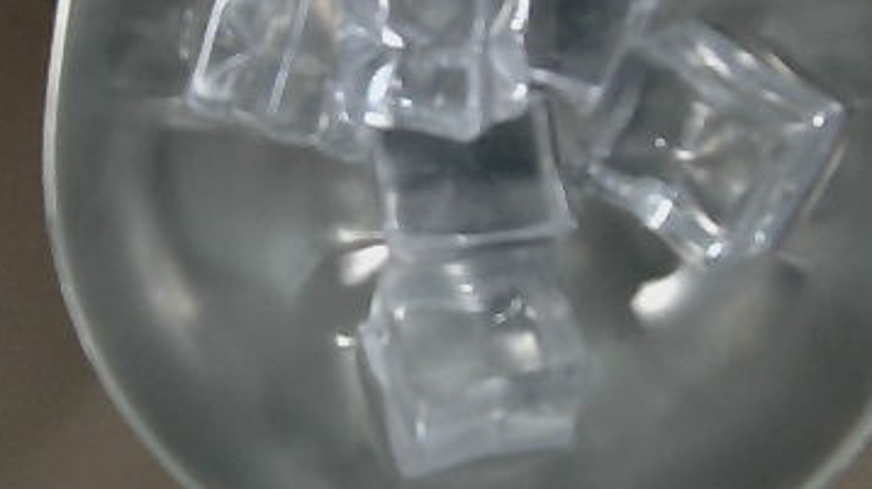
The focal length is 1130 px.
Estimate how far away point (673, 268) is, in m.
0.140
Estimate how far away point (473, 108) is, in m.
0.139
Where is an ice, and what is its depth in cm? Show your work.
Location: (710, 137)
Edges: (612, 80), (799, 204)
Size in pixels = √((799 - 612)² + (204 - 80)²) = 224 px
Actual size ≈ 2.8 cm
Depth = focal length × actual size / size in pixels = 1130 × 2.8 / 224 = 14.1 cm
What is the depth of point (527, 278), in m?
0.136
